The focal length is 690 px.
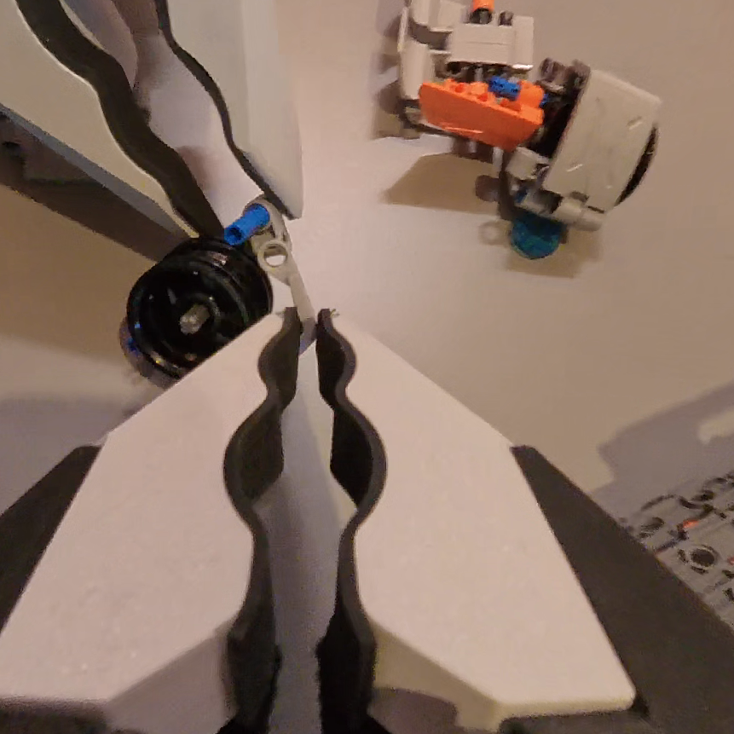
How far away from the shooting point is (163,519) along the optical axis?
80mm

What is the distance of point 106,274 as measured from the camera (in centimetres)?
19.2

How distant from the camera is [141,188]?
0.153m

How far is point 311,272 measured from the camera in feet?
0.680

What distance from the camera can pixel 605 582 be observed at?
3.07 inches

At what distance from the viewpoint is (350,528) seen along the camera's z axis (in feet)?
0.268

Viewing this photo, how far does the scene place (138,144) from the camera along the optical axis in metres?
0.153
